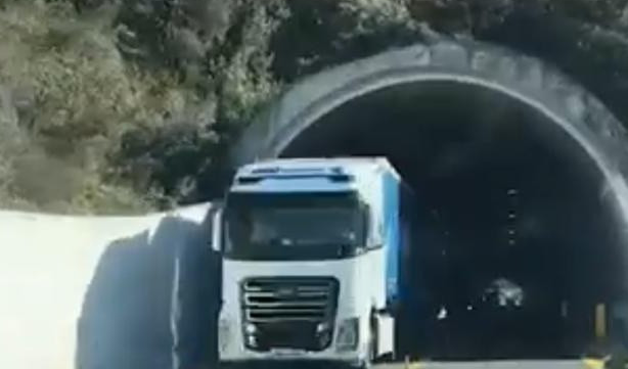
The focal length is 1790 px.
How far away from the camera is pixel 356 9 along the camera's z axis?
5906 cm

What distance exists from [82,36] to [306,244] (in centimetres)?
1680

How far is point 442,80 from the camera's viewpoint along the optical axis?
48998mm

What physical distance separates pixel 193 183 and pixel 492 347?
1492 centimetres

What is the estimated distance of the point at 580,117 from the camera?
48.4m

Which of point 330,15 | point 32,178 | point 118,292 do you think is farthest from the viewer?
point 330,15

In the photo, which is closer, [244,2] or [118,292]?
[118,292]

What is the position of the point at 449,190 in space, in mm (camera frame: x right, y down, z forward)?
(4787, 221, 63021)

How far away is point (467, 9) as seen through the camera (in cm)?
6359

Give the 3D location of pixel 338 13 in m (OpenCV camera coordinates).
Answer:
(0.79, -5.64, 58.88)

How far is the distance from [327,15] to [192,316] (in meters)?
21.9

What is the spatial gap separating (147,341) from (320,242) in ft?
12.4

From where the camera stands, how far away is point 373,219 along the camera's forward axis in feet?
117

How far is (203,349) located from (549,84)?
13628 millimetres

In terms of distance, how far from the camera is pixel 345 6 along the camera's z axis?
59.0m

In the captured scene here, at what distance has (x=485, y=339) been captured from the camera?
6186cm

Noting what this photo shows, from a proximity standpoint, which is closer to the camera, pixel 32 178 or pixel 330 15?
pixel 32 178

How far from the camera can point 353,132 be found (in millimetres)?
54909

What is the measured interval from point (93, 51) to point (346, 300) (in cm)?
1734

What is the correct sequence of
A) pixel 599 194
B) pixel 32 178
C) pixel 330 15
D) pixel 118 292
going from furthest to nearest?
pixel 330 15, pixel 599 194, pixel 32 178, pixel 118 292

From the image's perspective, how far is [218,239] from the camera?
35383mm

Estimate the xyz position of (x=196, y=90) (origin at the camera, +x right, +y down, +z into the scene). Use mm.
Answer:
(-3527, -2840, 54089)
